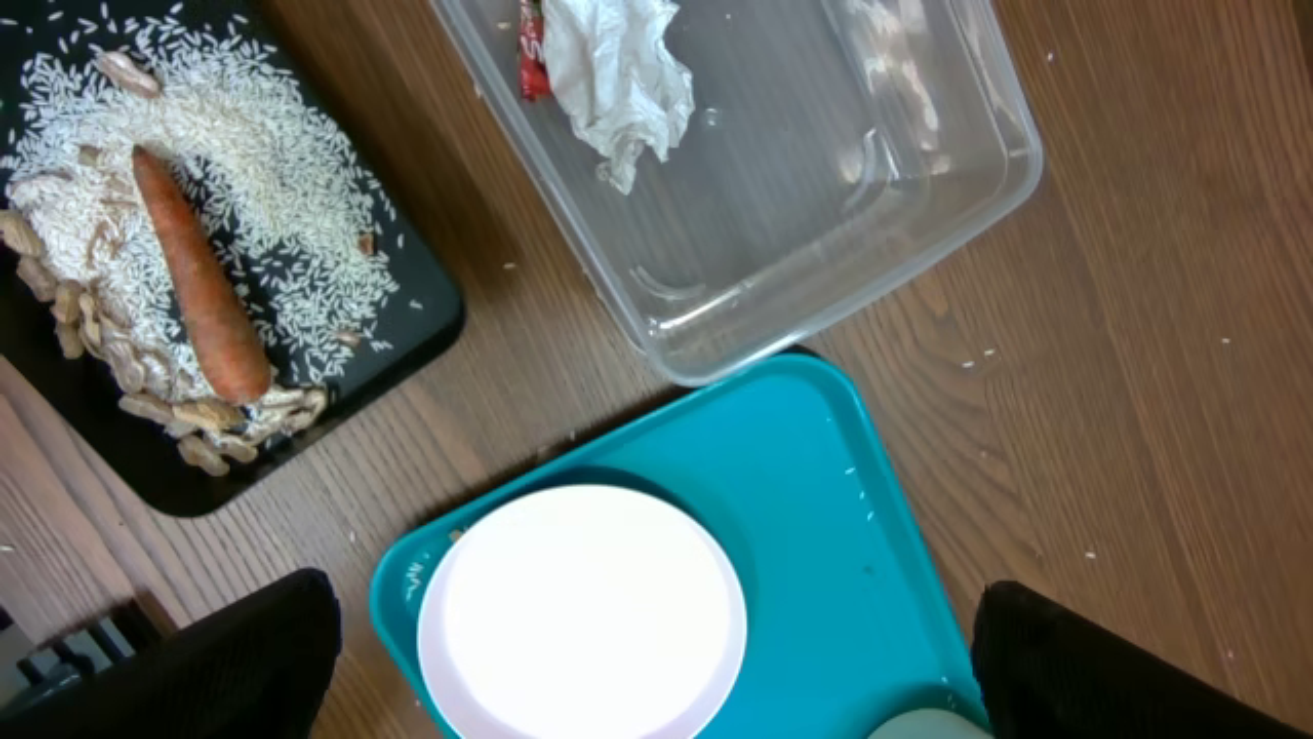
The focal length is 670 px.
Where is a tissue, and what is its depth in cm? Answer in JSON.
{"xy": [622, 85], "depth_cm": 29.9}
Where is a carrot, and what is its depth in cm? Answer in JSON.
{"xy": [220, 331], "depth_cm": 31.9}
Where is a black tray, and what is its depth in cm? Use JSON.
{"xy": [179, 491], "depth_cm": 33.1}
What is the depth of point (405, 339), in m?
0.353
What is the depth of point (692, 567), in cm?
39.1
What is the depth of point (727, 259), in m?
0.368
